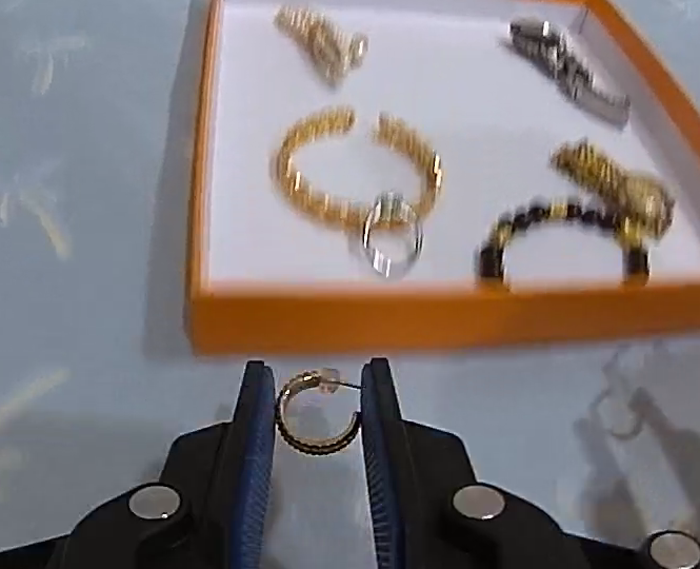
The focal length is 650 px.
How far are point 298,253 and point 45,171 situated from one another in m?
0.100

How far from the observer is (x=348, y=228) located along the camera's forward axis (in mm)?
220

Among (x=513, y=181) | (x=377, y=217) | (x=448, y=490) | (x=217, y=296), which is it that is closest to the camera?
(x=448, y=490)

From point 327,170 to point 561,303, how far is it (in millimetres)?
101

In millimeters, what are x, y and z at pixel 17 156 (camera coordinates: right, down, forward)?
(-127, -46, 220)

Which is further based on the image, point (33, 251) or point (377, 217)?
point (377, 217)

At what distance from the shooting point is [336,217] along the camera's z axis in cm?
21.9

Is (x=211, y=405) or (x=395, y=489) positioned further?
(x=211, y=405)

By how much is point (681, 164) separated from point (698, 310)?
0.092 metres

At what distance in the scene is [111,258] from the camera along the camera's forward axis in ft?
0.650

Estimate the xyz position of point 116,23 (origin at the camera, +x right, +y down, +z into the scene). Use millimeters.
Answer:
(-112, -124, 278)

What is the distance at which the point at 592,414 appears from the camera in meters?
0.187

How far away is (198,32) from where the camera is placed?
0.283 metres

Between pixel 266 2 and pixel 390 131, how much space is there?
0.366 ft

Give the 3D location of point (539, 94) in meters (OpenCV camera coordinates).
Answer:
(0.091, -0.088, 0.289)

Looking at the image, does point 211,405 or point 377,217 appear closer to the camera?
point 211,405

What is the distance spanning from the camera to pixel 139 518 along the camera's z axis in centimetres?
7.8

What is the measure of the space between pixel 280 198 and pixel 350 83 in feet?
0.258

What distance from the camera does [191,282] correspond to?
0.159 m

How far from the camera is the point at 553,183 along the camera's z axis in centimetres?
25.1

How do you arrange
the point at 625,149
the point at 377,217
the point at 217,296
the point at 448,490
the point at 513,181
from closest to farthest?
the point at 448,490
the point at 217,296
the point at 377,217
the point at 513,181
the point at 625,149

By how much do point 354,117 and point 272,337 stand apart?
112mm

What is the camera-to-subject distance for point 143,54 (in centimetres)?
26.8
